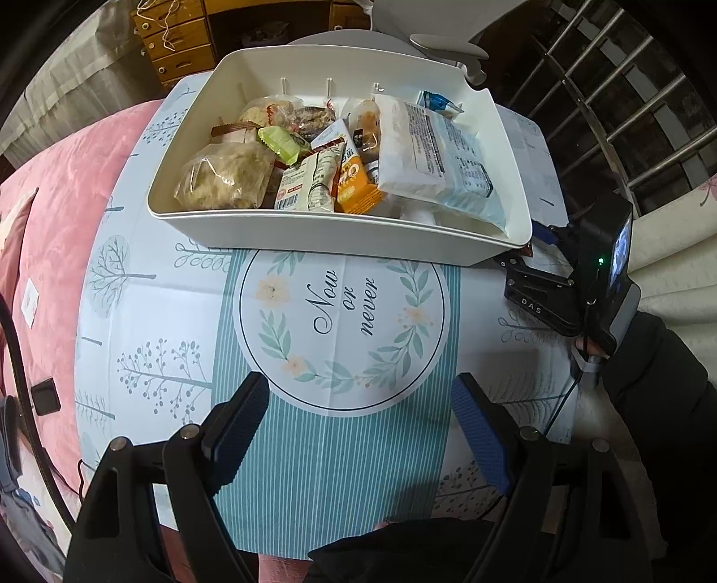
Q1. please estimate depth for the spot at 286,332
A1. I'd say 0.241 meters.

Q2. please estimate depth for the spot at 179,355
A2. I'd say 0.223 meters.

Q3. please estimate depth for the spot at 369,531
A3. I'd say 0.214 meters.

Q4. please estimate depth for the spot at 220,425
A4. I'd say 0.076 meters.

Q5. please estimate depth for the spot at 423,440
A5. I'd say 0.239 meters.

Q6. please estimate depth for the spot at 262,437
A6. I'd say 0.221 meters.

